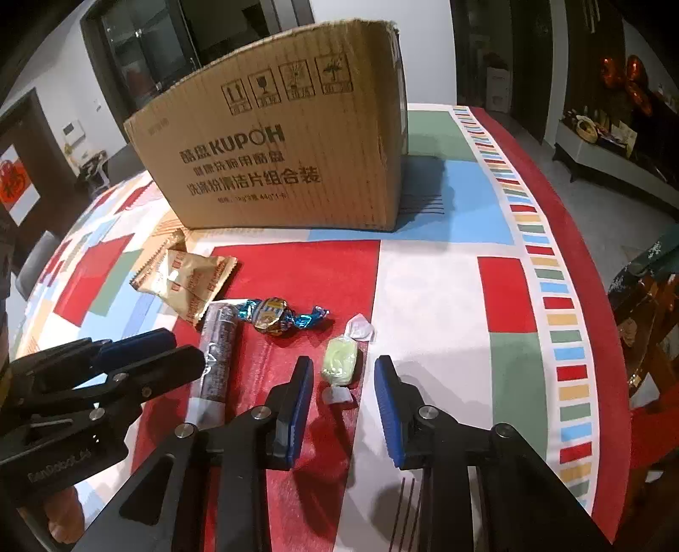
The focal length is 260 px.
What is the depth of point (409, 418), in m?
0.076
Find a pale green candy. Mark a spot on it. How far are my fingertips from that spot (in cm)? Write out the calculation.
Where the fingertips would meet: at (345, 364), depth ~ 12.9 cm
Pale green candy: at (343, 349), depth ~ 14.0 cm
Ahead = object depth - fingertip depth = 14.0 - 12.9 = 1.1 cm
Right of the fingertips ~ -0.1 cm
Down from the fingertips ~ -0.6 cm
Total distance = sqrt(ahead**2 + right**2 + down**2) = sqrt(1.1**2 + (-0.1)**2 + (-0.6)**2) = 1.3 cm
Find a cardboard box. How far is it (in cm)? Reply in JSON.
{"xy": [291, 131], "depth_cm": 13.8}
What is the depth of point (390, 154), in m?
0.142
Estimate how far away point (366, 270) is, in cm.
18.1
